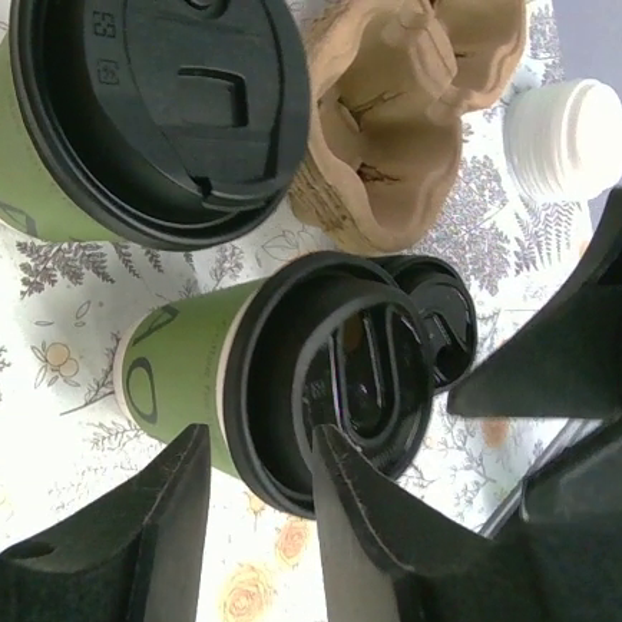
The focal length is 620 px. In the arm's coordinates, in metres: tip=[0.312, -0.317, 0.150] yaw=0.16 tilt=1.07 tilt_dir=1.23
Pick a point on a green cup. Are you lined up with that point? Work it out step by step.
Green cup: at (284, 354)
Going straight down, the gripper lands at: (44, 396)
Error right in the picture ≈ 0.026 m
Error up in the picture ≈ 0.018 m
Picture right, in the arm's axes = (cos(yaw), sin(yaw)) = (cos(0.16), sin(0.16)) = (0.987, 0.159)
Picture up, in the arm's axes = (-sin(yaw), cos(yaw)) = (-0.159, 0.987)
Move = error right · picture right + error up · picture up = 0.026 · (0.987, 0.159) + 0.018 · (-0.159, 0.987) = (0.023, 0.022) m
Target = tip + move = (0.312, -0.317) + (0.023, 0.022) = (0.335, -0.295) m
Length of the move = √(0.023² + 0.022²) = 0.032 m
Lined up (within 0.02 m)? 0.032 ≥ 0.02, so no
